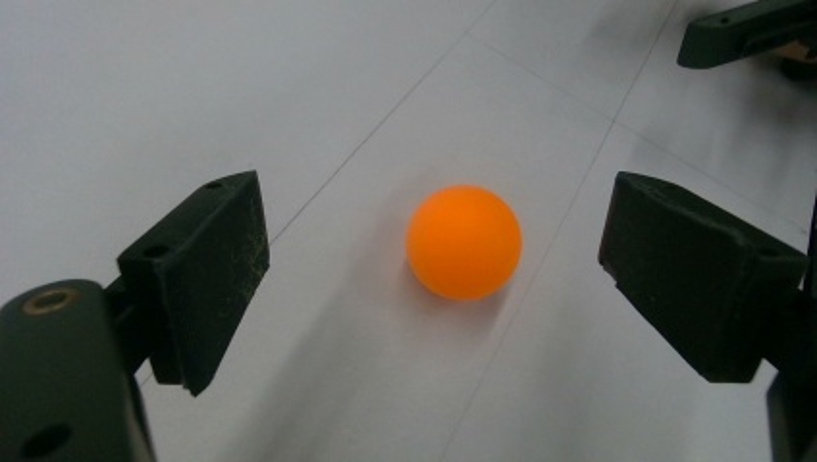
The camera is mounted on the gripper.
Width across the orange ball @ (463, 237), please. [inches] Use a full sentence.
Measured across, the orange ball @ (463, 237) comes to 1.5 inches.

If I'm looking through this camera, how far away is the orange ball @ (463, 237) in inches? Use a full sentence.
The range from the camera to the orange ball @ (463, 237) is 5.2 inches.

